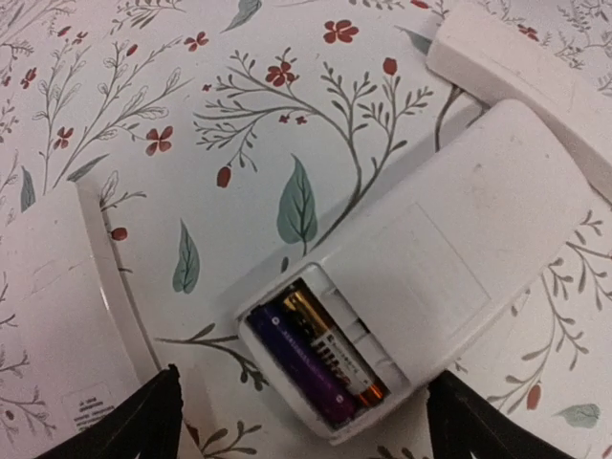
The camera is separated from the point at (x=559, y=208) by 8.8 centimetres.
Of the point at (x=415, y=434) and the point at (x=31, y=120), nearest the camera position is the point at (x=415, y=434).
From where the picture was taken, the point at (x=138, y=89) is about 13.2 centimetres away.
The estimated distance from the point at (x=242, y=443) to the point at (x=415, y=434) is 6.2 centimetres.
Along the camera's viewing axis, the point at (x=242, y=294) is 11.0 centimetres out.
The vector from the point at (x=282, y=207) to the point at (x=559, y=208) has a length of 9.9 centimetres.
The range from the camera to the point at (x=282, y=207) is 11.5 centimetres.
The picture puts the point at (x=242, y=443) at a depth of 9.9 centimetres.
